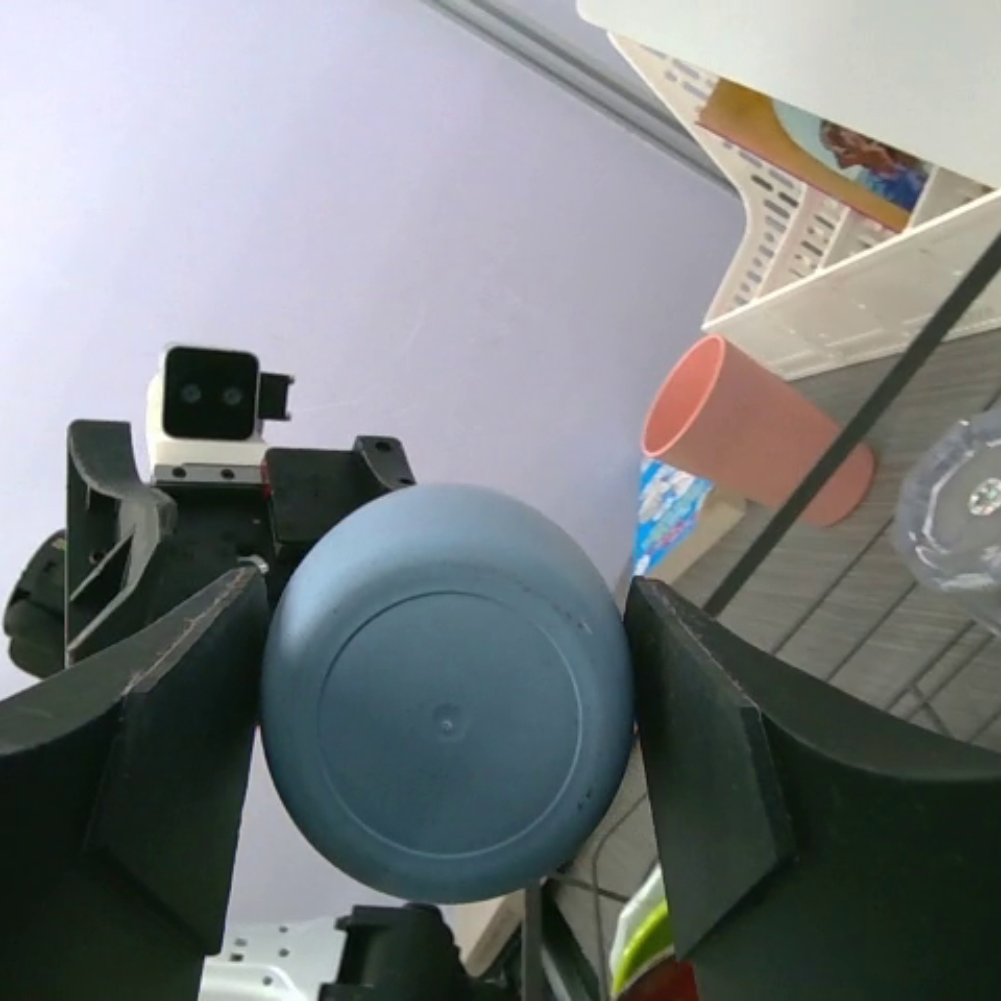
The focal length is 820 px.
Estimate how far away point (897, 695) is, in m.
0.380
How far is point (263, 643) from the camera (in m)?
0.128
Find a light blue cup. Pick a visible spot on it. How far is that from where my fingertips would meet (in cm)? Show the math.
Where the fingertips would meet: pixel (452, 598), depth ≈ 14.9 cm
Light blue cup: pixel (449, 672), depth ≈ 11.4 cm
Ahead = object depth − fingertip depth = 11.4 − 14.9 = -3.5 cm
Right of the fingertips ≈ 0.0 cm
Down from the fingertips ≈ 0.6 cm
Distance = √(ahead² + right² + down²) = √((-3.5)² + 0.0² + 0.6²) = 3.6 cm
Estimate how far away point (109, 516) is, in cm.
28.7
